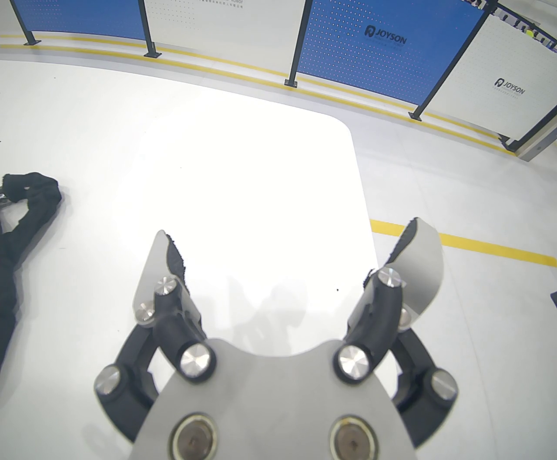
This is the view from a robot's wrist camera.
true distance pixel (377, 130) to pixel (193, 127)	2.21 metres.
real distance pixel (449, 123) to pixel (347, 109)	1.34 metres.
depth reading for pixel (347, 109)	2.19 metres.
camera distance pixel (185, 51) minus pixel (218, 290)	1.92 metres.
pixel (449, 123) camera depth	2.39 metres.
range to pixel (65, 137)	0.27 metres.
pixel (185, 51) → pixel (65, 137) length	2.62 metres.
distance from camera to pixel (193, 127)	0.33 metres.
